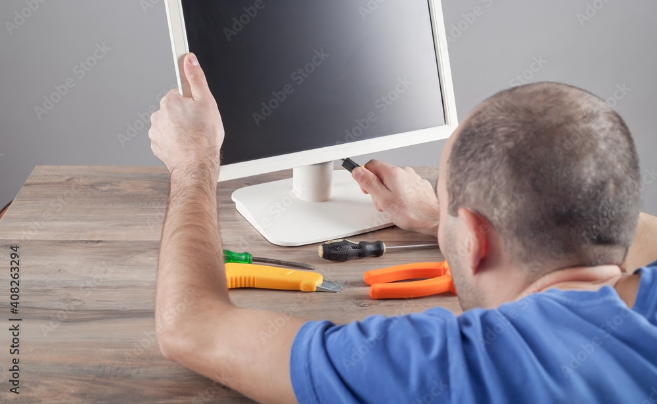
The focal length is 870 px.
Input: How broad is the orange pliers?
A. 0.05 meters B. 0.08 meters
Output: A. 0.05 meters
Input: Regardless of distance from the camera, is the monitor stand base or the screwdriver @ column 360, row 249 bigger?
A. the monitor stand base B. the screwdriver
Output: A. the monitor stand base
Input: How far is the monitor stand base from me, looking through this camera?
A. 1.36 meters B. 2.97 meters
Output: A. 1.36 meters
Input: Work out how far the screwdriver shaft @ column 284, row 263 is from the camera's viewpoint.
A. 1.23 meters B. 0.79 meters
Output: A. 1.23 meters
